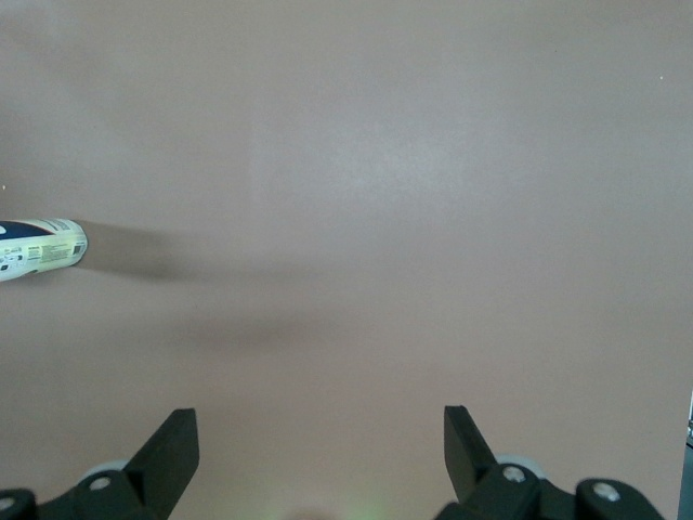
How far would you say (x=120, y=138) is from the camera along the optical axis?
2.069 feet

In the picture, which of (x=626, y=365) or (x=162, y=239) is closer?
(x=162, y=239)

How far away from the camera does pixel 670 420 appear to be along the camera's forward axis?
0.738 meters

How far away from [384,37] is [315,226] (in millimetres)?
305

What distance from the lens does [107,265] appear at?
2.152 ft

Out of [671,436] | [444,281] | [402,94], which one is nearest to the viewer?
[402,94]

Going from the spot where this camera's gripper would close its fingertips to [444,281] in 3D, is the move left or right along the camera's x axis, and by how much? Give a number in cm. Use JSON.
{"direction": "right", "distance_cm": 16.6}

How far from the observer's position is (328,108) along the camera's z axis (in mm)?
639

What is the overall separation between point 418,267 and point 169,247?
39.7 centimetres

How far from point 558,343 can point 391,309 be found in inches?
11.57

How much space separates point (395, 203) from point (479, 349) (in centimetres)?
28.3

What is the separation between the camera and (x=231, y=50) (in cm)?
62.1

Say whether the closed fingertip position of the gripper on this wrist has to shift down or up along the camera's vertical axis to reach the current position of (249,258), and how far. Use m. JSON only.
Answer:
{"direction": "up", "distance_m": 0.065}

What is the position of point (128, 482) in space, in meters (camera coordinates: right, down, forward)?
(-0.056, 0.056, 0.105)

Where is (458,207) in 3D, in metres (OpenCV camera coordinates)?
(0.175, -0.087, 0.669)

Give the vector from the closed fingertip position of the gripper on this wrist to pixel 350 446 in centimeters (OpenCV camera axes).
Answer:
(1.3, 25.8, 55.3)

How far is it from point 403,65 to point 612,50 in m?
0.329

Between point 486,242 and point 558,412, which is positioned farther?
point 558,412

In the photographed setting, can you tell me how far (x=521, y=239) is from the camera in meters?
0.681

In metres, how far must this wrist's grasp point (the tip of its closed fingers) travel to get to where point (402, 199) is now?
0.532

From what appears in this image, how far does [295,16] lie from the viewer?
0.618 m

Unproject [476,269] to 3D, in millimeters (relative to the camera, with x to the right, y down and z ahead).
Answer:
(209, 12, 685)

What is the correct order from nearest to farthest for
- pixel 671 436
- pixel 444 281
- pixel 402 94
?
pixel 402 94
pixel 444 281
pixel 671 436

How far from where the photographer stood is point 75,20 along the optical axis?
60.5cm

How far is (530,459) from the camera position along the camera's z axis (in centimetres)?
73.6

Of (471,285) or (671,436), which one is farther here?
(671,436)

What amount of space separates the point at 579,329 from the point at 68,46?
91.8cm
